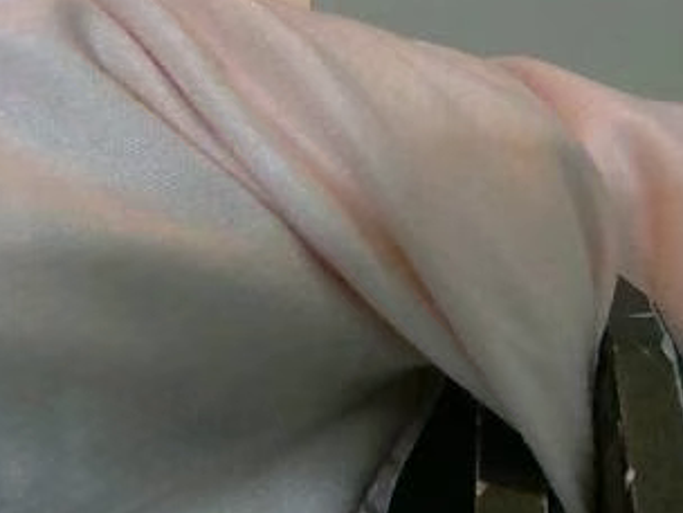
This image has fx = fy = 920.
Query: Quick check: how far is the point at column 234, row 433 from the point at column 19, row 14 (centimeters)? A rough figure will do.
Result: 4 cm.
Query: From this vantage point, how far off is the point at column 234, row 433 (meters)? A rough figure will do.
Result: 0.08 m.
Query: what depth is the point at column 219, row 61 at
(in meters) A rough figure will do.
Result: 0.08 m.
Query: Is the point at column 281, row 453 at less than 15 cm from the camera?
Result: Yes.
